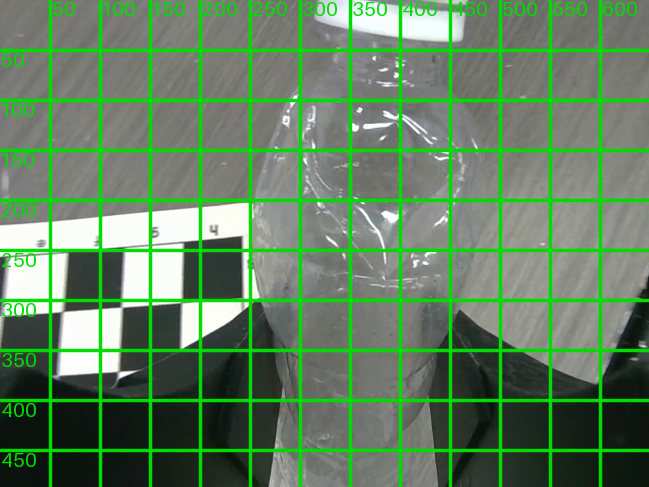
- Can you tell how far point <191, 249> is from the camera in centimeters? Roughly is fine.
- 27 centimetres.
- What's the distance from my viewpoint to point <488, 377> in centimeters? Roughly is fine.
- 7 centimetres.
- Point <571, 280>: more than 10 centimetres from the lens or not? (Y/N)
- Y.
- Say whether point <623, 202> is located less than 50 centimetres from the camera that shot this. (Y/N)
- Y.
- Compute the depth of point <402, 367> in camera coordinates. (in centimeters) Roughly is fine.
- 9 centimetres.
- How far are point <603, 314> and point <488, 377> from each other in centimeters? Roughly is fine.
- 20 centimetres.
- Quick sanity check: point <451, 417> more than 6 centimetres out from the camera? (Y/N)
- Y.
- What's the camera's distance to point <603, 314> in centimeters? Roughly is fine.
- 23 centimetres.
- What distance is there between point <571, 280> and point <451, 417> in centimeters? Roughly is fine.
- 18 centimetres.
